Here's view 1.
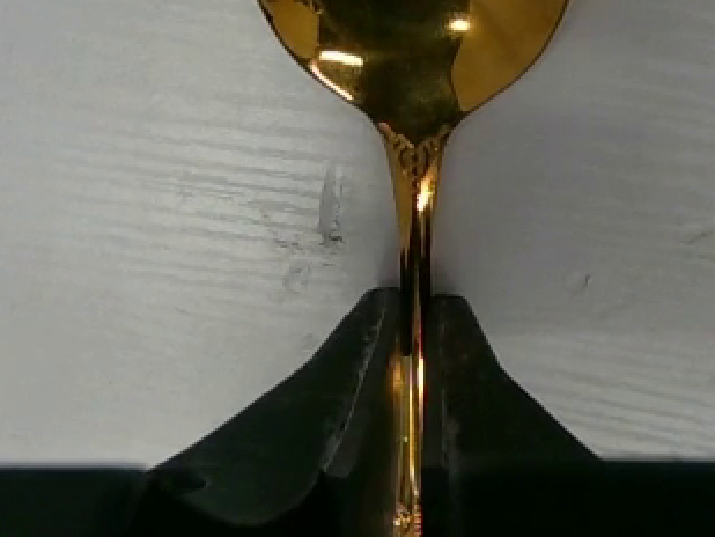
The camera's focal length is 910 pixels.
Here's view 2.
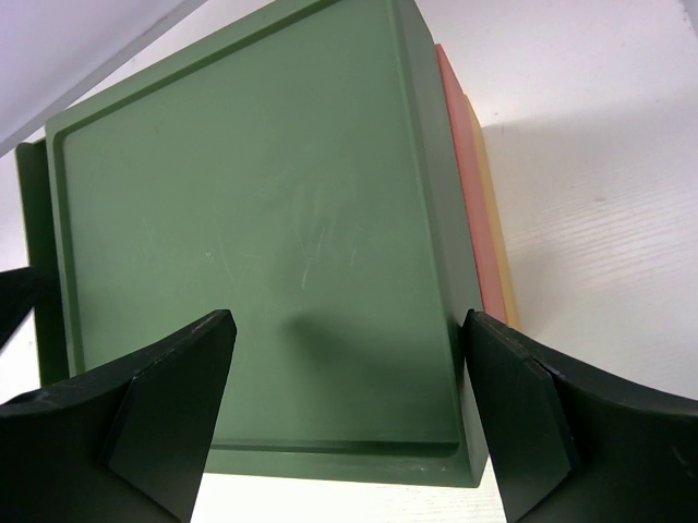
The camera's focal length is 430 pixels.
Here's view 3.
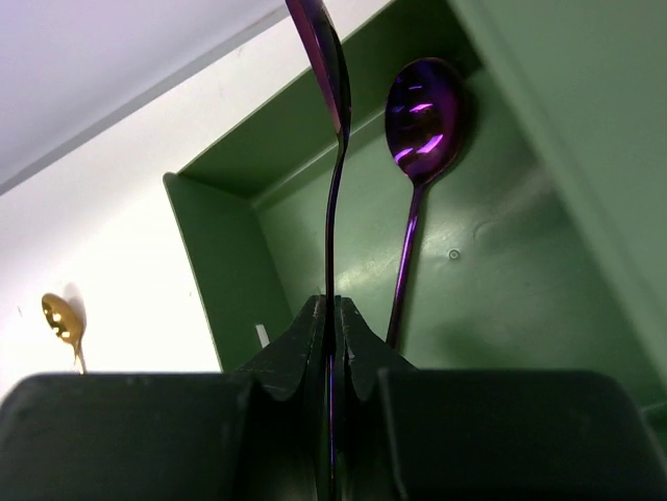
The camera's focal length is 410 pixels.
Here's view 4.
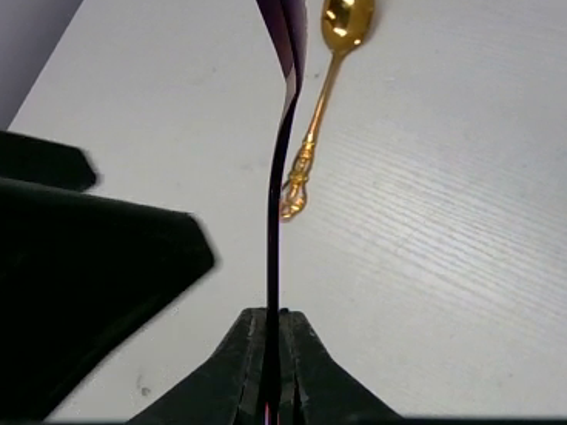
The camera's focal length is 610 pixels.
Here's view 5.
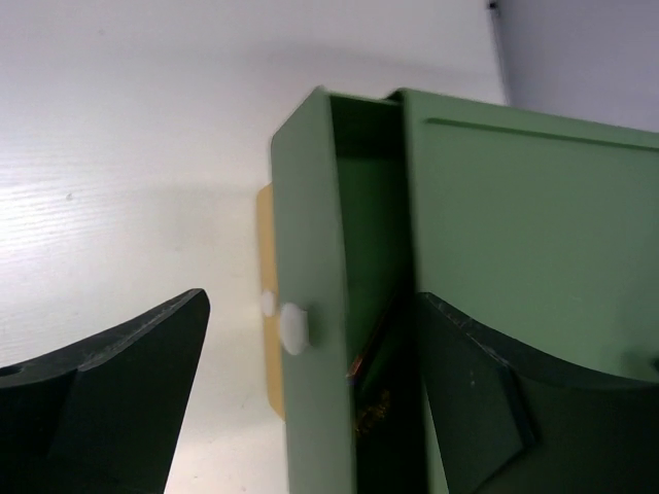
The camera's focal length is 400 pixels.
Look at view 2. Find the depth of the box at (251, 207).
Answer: Around 16.5 cm
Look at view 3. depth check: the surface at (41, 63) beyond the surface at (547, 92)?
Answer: Yes
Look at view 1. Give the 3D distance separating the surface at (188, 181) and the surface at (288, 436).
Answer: Around 6.4 cm
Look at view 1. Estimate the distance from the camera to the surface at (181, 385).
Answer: Around 16.4 cm
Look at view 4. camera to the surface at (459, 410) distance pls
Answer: Around 36.1 cm
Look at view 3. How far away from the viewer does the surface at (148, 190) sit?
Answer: Around 48.8 cm
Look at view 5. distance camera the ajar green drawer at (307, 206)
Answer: Around 16.2 cm
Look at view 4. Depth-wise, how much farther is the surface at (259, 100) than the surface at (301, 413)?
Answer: Around 41.0 cm
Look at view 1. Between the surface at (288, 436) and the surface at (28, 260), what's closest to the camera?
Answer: The surface at (288, 436)
